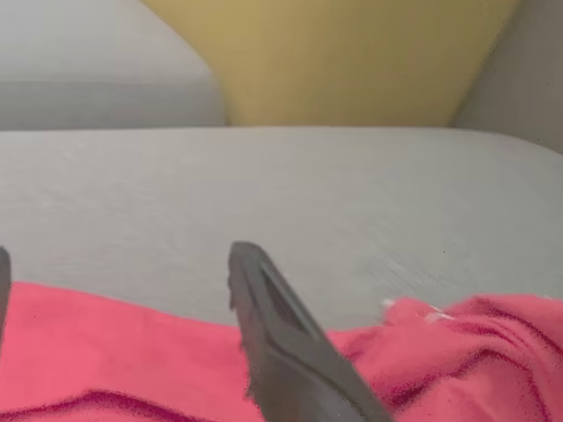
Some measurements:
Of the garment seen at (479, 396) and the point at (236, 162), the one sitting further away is the point at (236, 162).
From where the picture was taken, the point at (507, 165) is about 57.2 cm away.
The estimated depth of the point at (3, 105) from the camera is 48.2 cm.
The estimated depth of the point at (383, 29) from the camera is 65.7 cm.
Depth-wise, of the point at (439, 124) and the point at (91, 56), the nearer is the point at (91, 56).
